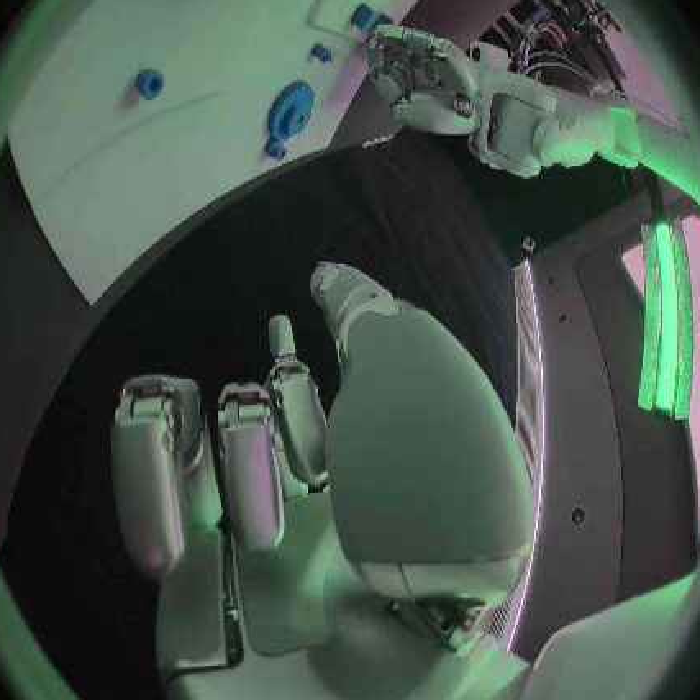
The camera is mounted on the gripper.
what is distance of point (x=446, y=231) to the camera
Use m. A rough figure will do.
I'd estimate 1.33 metres.

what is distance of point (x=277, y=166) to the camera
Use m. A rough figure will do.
I'd estimate 0.26 metres.

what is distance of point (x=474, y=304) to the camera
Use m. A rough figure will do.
I'd estimate 1.28 metres.

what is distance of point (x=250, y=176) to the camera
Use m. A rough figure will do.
I'd estimate 0.23 metres.

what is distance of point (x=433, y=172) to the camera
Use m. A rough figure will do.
I'd estimate 1.55 metres.

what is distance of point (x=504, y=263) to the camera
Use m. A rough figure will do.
I'd estimate 2.02 metres.

